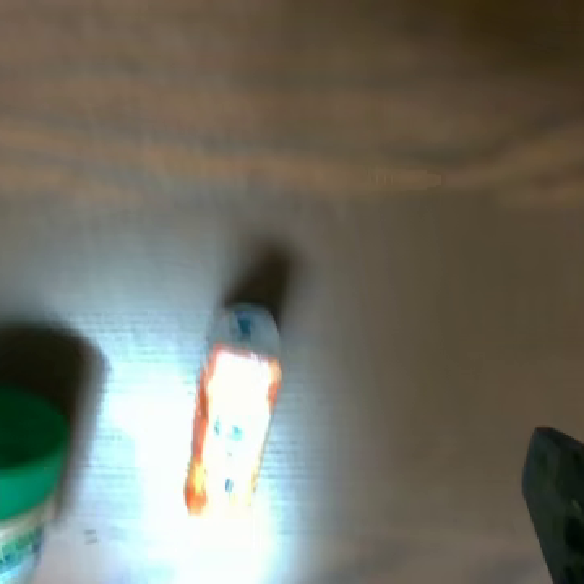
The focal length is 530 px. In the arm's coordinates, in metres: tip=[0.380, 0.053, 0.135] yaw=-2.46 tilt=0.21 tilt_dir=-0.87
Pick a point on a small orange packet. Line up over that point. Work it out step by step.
Small orange packet: pixel (237, 407)
Where the gripper would land: (249, 295)
Gap right in the picture ≈ -0.003 m
Gap up in the picture ≈ -0.029 m
Picture right, in the arm's axes = (cos(yaw), sin(yaw)) = (cos(-2.46), sin(-2.46)) = (-0.777, -0.630)
Picture up, in the arm's axes = (-sin(yaw), cos(yaw)) = (0.630, -0.777)
Move = gap right * picture right + gap up * picture up = -0.003 * (-0.777, -0.630) + (-0.029) * (0.630, -0.777) = (-0.016, 0.024) m
Goal = tip + move = (0.380, 0.053) + (-0.016, 0.024) = (0.364, 0.077) m
Distance to move = sqrt((-0.016)^2 + 0.024^2) = 0.029 m
Lined up to begin with (within 0.02 m)? 0.029 >= 0.02, so no
